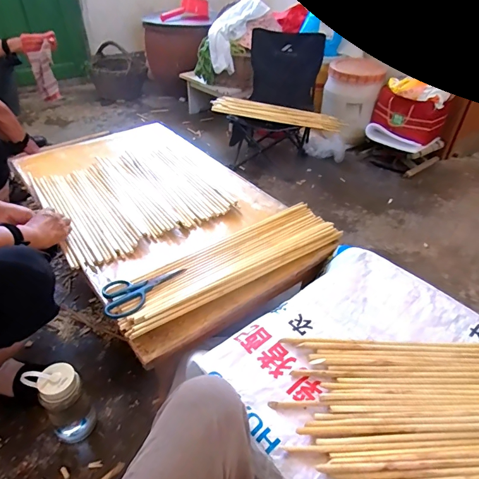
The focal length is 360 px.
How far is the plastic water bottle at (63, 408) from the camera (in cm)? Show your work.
Edges: (36, 371), (82, 441)
Real span ≈ 17.0 cm
Apparent span = √((82 − 36)² + (441 − 371)²) = 84 px
Distance from the camera = focal length × real span / apparent span = 360 × 17.0 / 84 = 72.9 cm
